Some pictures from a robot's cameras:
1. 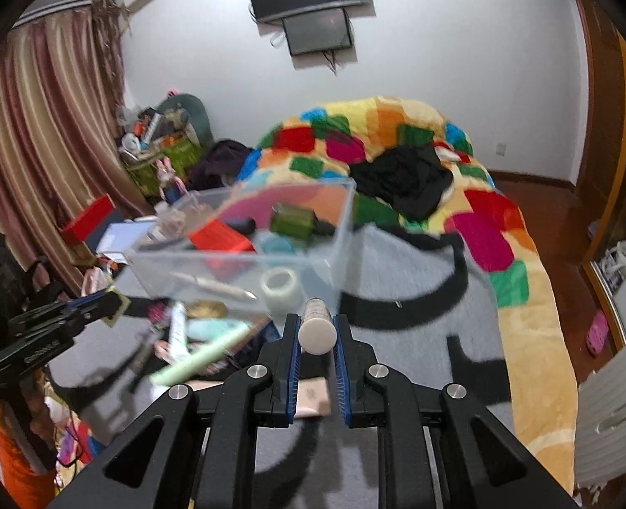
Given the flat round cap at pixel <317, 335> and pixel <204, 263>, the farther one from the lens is pixel <204, 263>.
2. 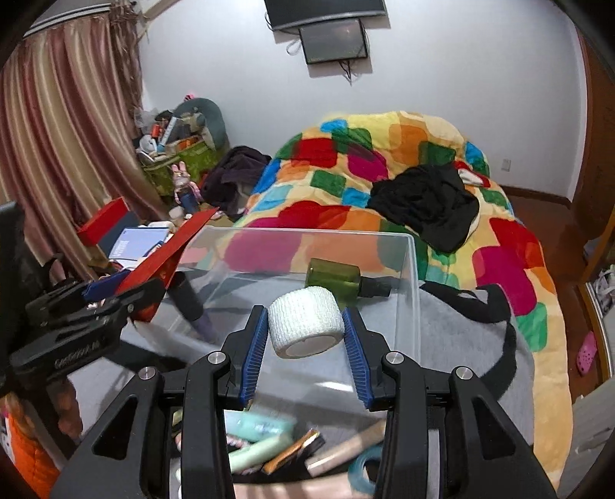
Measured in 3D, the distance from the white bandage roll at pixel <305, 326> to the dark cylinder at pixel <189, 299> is 13.9 cm.
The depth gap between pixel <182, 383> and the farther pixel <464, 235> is 38.4 cm.
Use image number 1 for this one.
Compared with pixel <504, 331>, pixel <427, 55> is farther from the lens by 80.5 cm.
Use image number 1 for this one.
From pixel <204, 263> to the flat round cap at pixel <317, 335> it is 16.2 cm.
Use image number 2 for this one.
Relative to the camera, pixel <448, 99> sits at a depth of 109.3 cm.
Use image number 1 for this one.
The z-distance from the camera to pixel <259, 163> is 82.1 cm.
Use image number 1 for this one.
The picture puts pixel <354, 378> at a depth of 7.3 cm.
